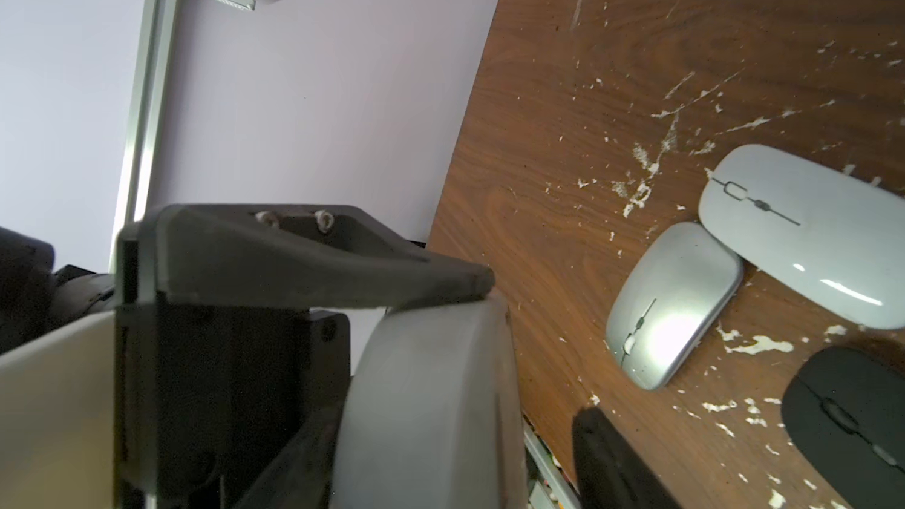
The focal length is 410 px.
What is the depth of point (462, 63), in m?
0.611
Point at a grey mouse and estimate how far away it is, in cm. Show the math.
Pixel: (682, 282)
Edge pixels: (620, 365), (715, 239)
Size in pixels = sqrt((715 - 620)^2 + (365 - 239)^2) = 158 px
Physical size ≈ 10.1 cm
Distance = focal length * physical size / size in pixels = 410 * 10.1 / 158 = 26.2 cm
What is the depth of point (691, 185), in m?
0.280
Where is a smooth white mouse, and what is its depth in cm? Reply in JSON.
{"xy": [875, 257], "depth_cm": 18.2}
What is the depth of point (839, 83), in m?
0.217
